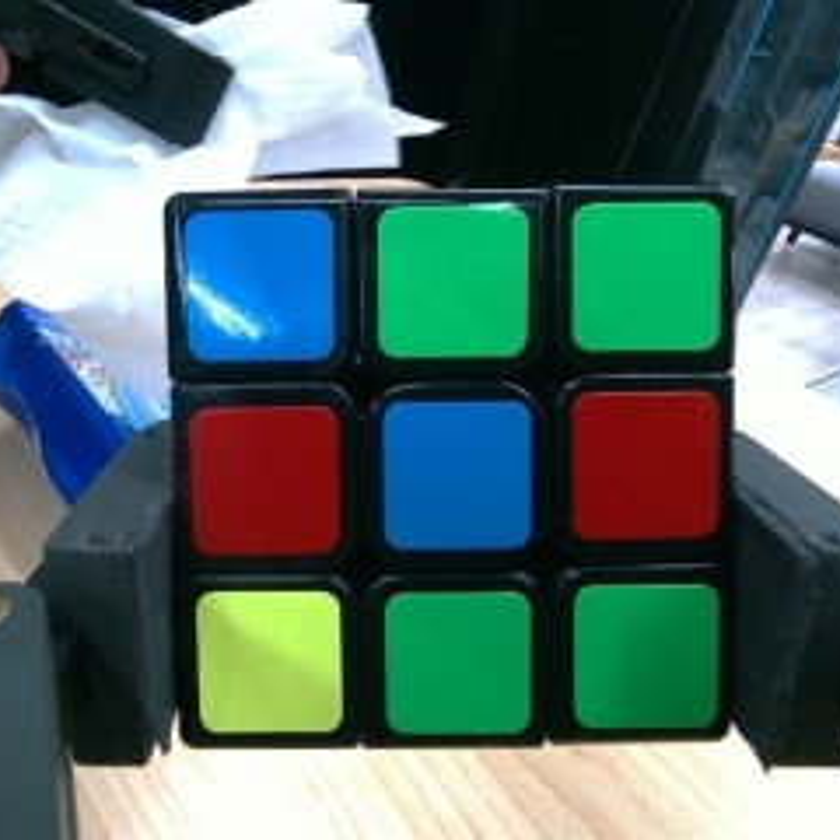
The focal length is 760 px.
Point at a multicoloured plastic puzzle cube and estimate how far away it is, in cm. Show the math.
Location: (449, 348)
Opposite edges: (177, 469), (730, 464)
Apparent span = √((730 − 177)² + (469 − 464)²) = 553 px
Real span ≈ 5.8 cm
Depth = focal length × real span ÷ apparent span = 760 × 5.8 ÷ 553 = 8.0 cm
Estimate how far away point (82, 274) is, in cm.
17.9
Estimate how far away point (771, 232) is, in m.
1.811
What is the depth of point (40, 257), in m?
0.179
